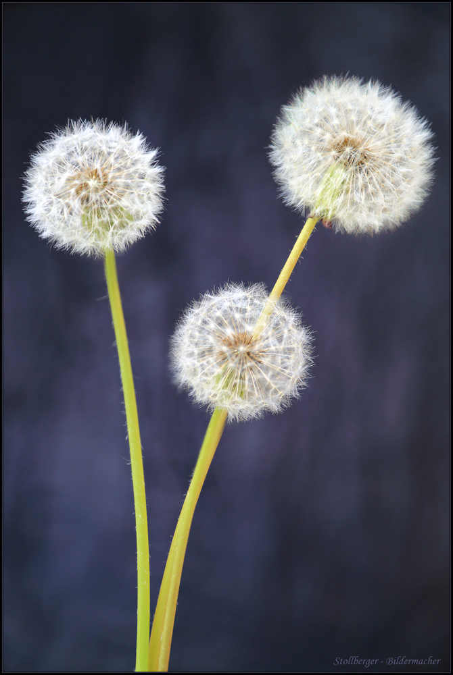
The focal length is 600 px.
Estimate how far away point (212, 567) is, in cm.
22.3
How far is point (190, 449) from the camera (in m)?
0.220
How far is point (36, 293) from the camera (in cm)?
22.4
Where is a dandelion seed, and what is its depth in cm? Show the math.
Location: (352, 155)
Endpoints: (280, 117), (425, 194)
Size in the image = sqrt((425 - 280)^2 + (194 - 117)^2) = 164 px
Actual size ≈ 4.6 cm
Depth = focal length * actual size / size in the image = 600 * 4.6 / 164 = 16.8 cm
